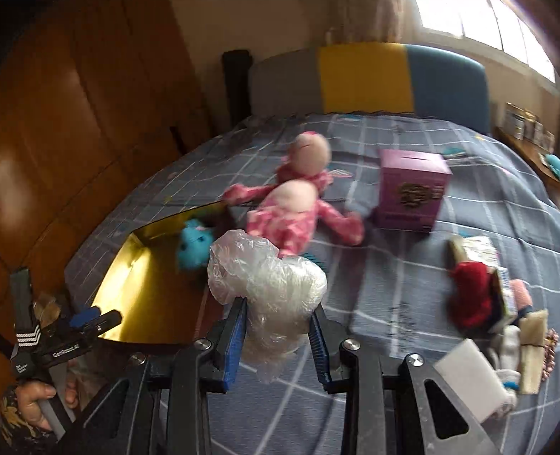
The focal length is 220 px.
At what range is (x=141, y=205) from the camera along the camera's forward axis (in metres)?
0.662

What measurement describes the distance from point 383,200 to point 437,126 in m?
0.516

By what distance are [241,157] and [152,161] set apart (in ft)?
2.340

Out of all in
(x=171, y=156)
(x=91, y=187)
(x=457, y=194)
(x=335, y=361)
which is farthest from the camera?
(x=171, y=156)

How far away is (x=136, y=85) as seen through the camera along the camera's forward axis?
2.649 feet

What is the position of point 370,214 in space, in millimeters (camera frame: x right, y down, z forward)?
(154, -24, 352)

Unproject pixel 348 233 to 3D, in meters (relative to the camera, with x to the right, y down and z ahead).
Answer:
(0.099, 0.008, 0.308)

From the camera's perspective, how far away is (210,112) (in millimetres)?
1343

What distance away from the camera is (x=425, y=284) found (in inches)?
9.56

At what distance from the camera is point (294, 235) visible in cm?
27.7

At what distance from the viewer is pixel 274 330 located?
98 millimetres

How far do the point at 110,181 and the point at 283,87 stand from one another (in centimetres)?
92.9

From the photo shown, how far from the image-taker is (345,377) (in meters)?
0.060

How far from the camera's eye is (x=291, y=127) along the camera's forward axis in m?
0.740

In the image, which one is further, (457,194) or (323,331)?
(457,194)

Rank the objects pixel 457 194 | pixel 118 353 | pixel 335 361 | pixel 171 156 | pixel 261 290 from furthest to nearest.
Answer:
pixel 171 156 > pixel 457 194 > pixel 118 353 > pixel 261 290 > pixel 335 361

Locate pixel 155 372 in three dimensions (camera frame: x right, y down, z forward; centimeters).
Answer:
(-4.4, 5.1, 5.6)

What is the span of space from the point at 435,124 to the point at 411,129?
0.337 ft

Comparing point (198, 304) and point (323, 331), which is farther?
point (198, 304)

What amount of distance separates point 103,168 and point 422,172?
1.176m

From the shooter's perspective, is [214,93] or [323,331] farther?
[214,93]

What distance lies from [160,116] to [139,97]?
0.185 m

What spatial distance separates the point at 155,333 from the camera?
0.884 feet
